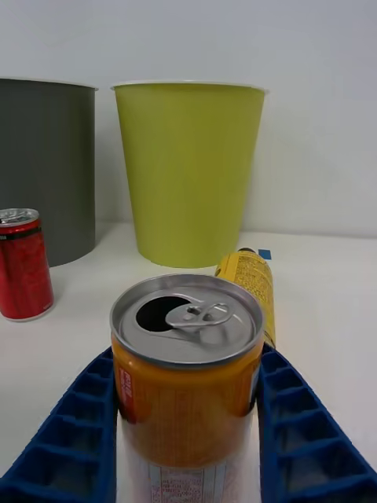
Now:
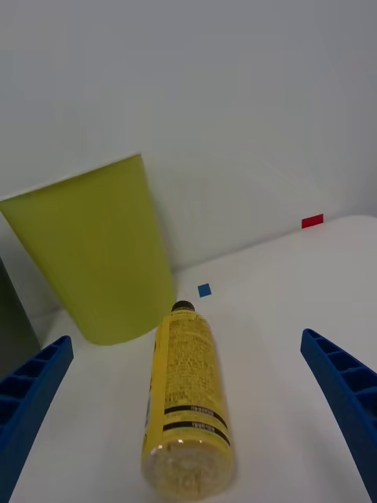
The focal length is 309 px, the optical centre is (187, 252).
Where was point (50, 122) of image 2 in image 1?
[184, 38]
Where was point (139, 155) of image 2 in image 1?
[264, 93]
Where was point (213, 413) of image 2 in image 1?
[270, 338]
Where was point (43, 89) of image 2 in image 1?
[191, 1]
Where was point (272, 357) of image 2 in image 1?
[323, 330]
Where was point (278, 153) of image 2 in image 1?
out of view
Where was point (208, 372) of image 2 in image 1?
[270, 307]
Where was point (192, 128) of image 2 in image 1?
[318, 92]
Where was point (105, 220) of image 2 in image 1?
[211, 141]
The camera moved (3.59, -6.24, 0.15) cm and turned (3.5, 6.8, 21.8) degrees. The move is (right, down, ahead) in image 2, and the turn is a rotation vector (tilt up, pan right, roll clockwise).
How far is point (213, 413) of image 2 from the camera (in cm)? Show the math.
In image 1: (270, 338)
Lens distortion: small
Corrected for the turn = (270, 338) rotated by (-3.5, -6.8, -21.8) degrees = (262, 325)
Parallax in y = 325 - 413 = -88 px
Pixels from centre = 325 - 252 = 73 px
Depth = (focal length * move down - pixels from centre * move ahead) / parallax = (309 * (-6.24) - 73 * 0.15) / (-88) = (-1928.16 - 10.95) / (-88) = -1939.11 / (-88) = 22.0 cm
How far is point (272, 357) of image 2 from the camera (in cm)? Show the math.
In image 1: (323, 330)
Lens distortion: small
Corrected for the turn = (323, 330) rotated by (-3.5, -6.8, -21.8) degrees = (305, 298)
Parallax in y = 298 - 357 = -59 px
Pixels from centre = 298 - 252 = 46 px
Depth = (focal length * move down - pixels from centre * move ahead) / parallax = (309 * (-6.24) - 46 * 0.15) / (-59) = (-1928.16 - 6.9) / (-59) = -1935.06 / (-59) = 32.8 cm
